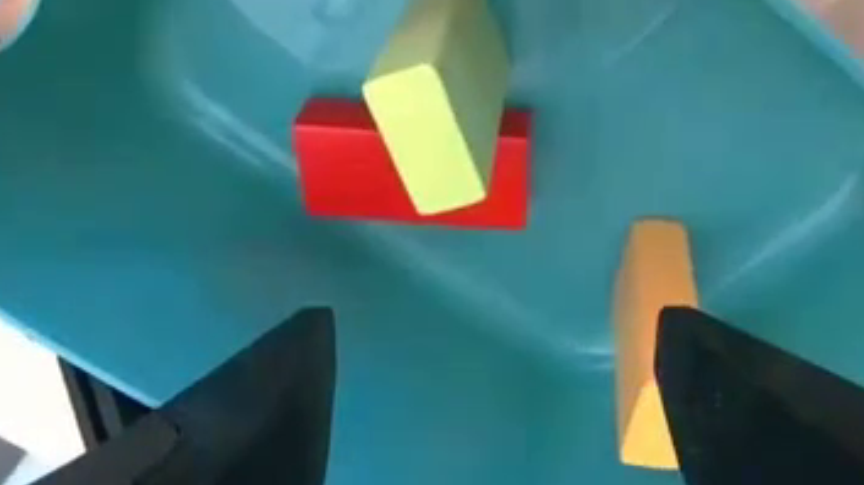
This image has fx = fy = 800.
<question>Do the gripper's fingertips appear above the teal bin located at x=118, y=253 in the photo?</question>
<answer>No.</answer>
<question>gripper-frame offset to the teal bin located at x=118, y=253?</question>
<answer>Left 0.082 m / down 0.020 m / forward 0.079 m.</answer>
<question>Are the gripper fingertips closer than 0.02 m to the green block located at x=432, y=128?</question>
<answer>No.</answer>
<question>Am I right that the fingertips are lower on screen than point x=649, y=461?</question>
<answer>No.</answer>
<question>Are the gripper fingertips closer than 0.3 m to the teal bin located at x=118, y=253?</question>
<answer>Yes.</answer>
